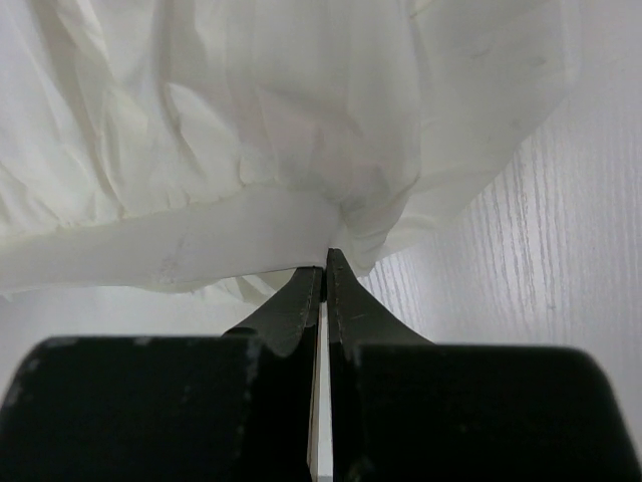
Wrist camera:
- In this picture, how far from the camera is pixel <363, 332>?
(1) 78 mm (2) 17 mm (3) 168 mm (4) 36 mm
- (1) 78 mm
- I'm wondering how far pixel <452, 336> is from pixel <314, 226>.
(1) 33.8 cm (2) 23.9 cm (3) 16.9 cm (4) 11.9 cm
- (4) 11.9 cm
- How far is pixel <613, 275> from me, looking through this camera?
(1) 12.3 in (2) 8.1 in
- (2) 8.1 in
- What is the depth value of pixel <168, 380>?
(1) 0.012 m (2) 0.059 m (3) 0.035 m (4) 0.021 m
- (3) 0.035 m
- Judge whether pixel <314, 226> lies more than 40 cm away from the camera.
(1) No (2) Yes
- (1) No
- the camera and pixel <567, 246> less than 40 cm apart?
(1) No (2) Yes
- (2) Yes
